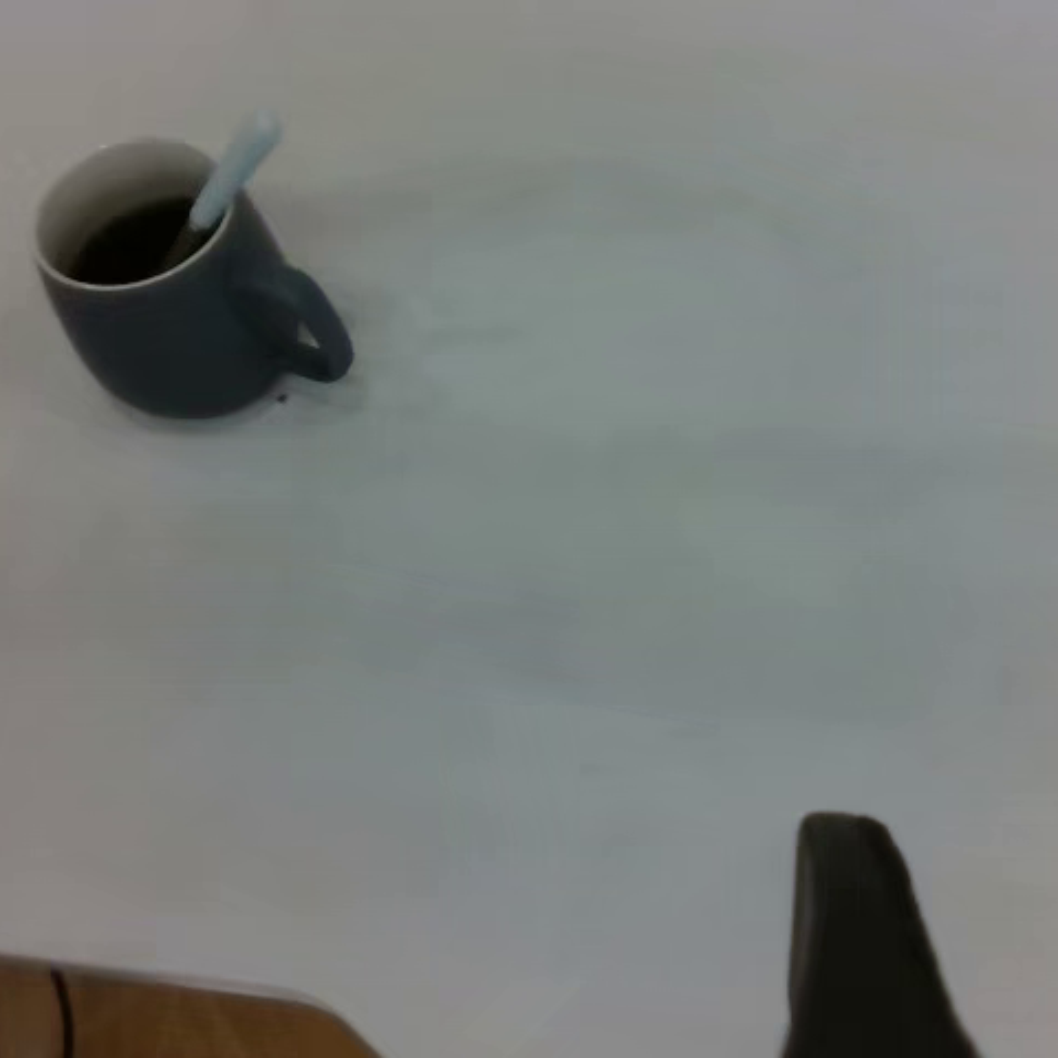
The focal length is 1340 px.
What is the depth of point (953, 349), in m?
0.56
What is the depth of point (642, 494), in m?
0.53
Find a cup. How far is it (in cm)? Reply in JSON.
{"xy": [195, 340], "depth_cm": 51.8}
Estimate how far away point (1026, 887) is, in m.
0.45
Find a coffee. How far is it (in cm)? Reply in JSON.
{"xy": [126, 252], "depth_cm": 51.9}
